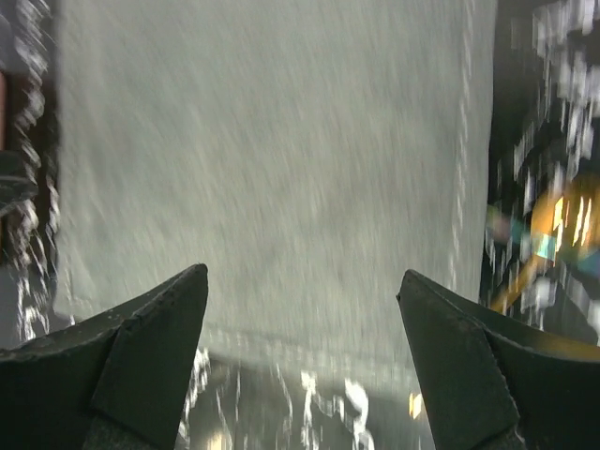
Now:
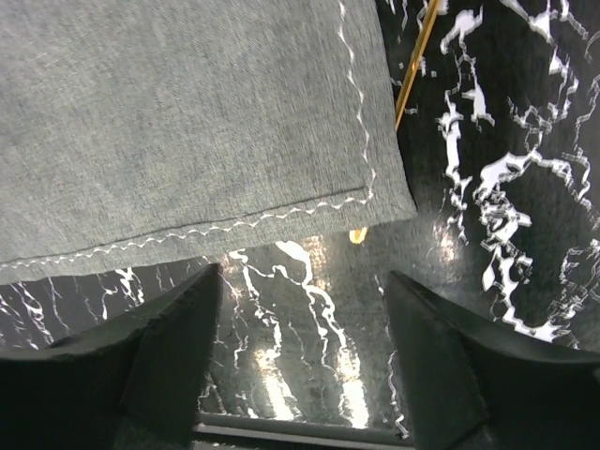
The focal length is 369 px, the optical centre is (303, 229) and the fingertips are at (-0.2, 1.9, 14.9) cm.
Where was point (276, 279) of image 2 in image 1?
[332, 420]
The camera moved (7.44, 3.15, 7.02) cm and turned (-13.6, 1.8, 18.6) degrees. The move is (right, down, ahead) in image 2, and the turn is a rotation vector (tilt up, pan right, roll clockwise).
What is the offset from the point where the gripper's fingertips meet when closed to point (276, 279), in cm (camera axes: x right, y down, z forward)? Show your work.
In image 1: (332, 420)
Lens distortion: small
Corrected for the turn = (332, 420) rotated by (13.6, -1.8, -18.6) degrees = (360, 305)
Shift in x = 360 - 276 = 84 px
Pixels from centre = 360 - 303 = 57 px
Depth = (focal length · move right - pixels from centre · move ahead) / shift = (369 · 7.44 - 57 · 7.02) / 84 = (2745.36 - 400.14) / 84 = 2345.22 / 84 = 27.9 cm
Right of the camera = (x - centre x) · depth / focal length = (276 - 303) · 27.9 / 369 = -2.0 cm
Down from the camera = (y - centre y) · depth / focal length = (279 - 229) · 27.9 / 369 = 3.8 cm
From the fingertips = (right, down, depth) - fingertips = (-2.0, 3.8, 27.9) - (-0.2, 1.9, 14.9) = (-1.8, 1.9, 13.0) cm
If I closed now, would that point be between the fingertips? no
